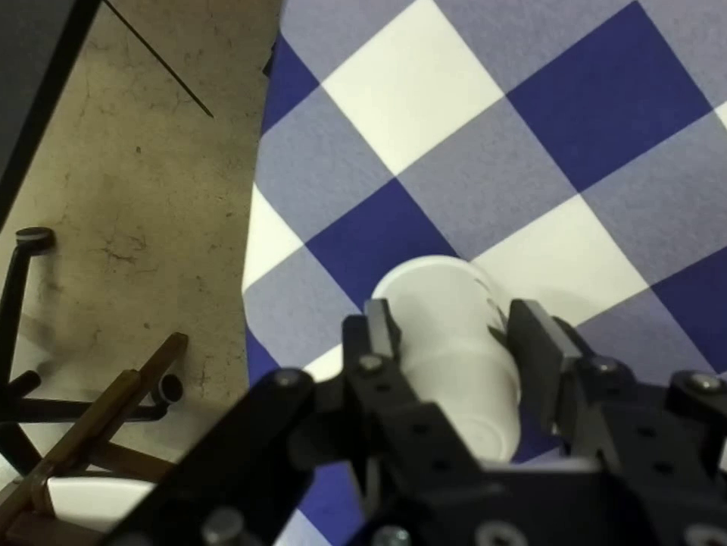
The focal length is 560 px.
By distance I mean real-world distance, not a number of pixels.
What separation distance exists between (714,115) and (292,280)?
0.153m

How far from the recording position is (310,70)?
7.53 inches

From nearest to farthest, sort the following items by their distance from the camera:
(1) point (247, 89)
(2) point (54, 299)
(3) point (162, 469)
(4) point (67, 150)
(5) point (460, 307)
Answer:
(5) point (460, 307), (3) point (162, 469), (1) point (247, 89), (4) point (67, 150), (2) point (54, 299)

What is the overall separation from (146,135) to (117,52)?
15.1cm

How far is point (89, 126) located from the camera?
3.495ft

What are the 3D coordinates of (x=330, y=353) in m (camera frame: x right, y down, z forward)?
(-0.014, 0.033, 0.230)

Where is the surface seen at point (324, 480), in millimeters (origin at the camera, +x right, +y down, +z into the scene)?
(-18, 95, 254)

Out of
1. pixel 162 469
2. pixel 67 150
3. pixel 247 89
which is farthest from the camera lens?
pixel 67 150

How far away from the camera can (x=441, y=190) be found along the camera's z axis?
0.197 meters

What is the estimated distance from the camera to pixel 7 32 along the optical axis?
21.0 centimetres

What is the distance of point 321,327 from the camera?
22.6cm

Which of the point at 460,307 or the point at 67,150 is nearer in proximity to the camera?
the point at 460,307

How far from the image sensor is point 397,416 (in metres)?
0.101

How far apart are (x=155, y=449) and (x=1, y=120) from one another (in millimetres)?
1256

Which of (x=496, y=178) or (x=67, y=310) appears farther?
(x=67, y=310)

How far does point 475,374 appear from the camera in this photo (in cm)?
14.5

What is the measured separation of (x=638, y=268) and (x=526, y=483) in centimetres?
12.7

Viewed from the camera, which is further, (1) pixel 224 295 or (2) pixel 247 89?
(1) pixel 224 295

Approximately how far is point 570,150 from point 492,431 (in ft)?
0.324

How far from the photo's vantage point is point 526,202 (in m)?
0.194

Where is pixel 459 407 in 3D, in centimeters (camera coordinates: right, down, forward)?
(2.4, 3.4, 14.0)

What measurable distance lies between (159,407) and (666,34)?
1.225m

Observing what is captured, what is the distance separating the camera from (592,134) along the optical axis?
0.182 metres
